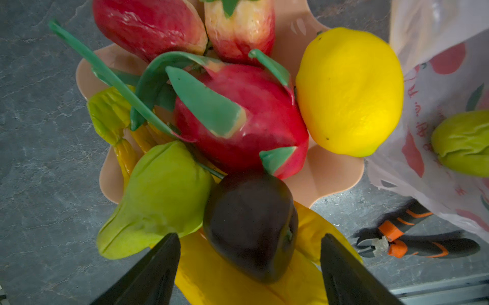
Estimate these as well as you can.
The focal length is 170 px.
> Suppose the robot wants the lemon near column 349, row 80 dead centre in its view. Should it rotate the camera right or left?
Right
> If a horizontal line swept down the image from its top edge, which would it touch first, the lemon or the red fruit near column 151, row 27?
The red fruit
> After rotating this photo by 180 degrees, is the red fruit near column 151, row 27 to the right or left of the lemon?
Right
